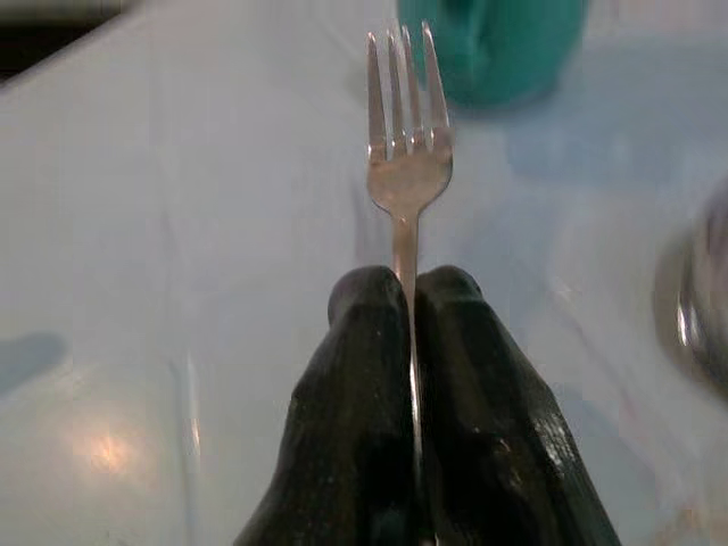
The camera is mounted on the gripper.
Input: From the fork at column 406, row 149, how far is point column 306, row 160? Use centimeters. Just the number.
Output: 7.3
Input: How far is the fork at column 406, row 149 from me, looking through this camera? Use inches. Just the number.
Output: 5.4
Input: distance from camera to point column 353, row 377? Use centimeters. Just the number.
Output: 6.3
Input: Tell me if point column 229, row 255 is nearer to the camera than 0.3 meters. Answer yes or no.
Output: Yes
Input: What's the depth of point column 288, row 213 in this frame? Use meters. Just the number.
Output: 0.177
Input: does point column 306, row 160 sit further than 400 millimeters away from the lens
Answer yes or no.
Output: No
